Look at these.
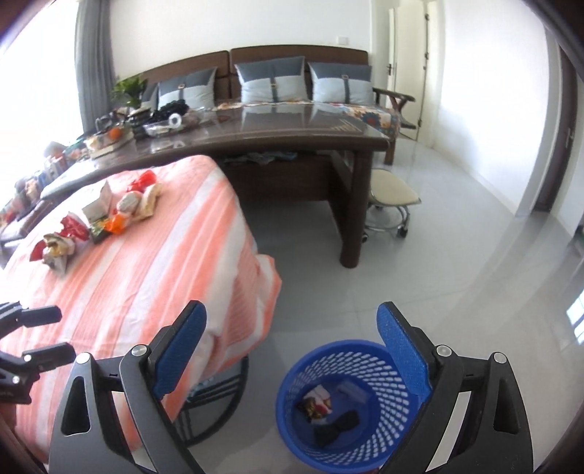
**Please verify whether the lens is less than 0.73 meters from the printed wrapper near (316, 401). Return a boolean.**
true

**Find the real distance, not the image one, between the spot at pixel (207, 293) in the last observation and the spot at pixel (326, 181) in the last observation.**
0.788 meters

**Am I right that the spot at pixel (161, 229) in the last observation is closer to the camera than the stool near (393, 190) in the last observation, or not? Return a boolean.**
true

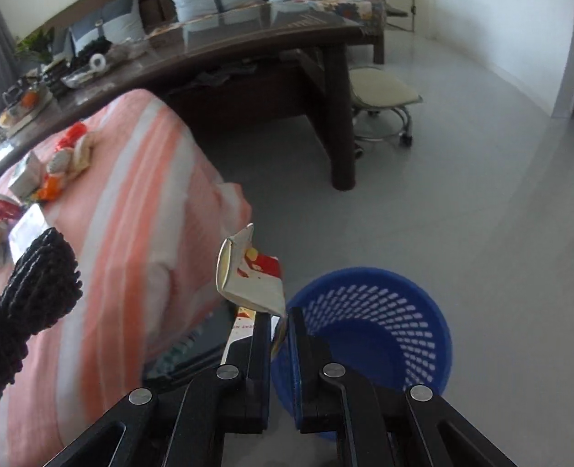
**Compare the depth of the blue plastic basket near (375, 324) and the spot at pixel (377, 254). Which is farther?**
the spot at pixel (377, 254)

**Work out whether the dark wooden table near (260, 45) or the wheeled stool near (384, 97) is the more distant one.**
the wheeled stool

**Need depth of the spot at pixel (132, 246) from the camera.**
0.203 meters

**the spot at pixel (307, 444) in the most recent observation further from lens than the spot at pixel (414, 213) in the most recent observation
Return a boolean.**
false

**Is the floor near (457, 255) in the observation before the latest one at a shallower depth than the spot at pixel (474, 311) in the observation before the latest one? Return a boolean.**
false

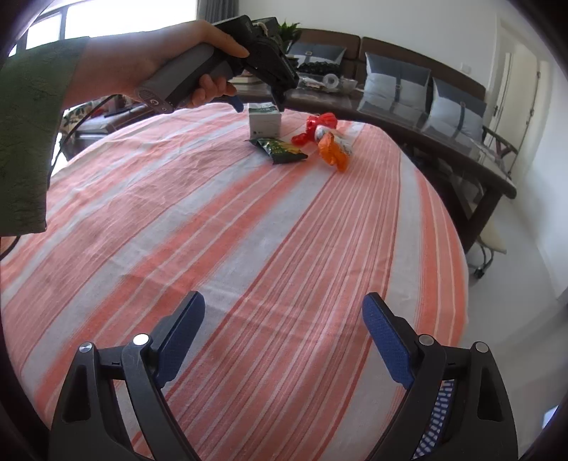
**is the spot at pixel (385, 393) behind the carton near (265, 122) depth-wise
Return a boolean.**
false

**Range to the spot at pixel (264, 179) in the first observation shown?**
0.857 meters

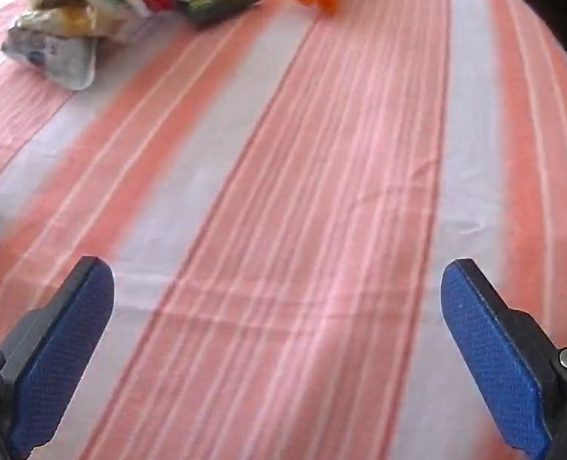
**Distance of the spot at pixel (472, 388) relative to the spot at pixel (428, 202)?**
0.071 meters

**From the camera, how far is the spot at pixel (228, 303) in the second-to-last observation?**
0.124 meters

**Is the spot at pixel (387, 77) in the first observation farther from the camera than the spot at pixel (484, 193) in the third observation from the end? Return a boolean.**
true

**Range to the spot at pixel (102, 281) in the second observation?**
0.187 meters

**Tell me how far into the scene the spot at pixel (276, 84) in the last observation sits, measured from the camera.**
0.218 meters

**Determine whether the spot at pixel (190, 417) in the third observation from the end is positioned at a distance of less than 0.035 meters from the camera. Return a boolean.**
false

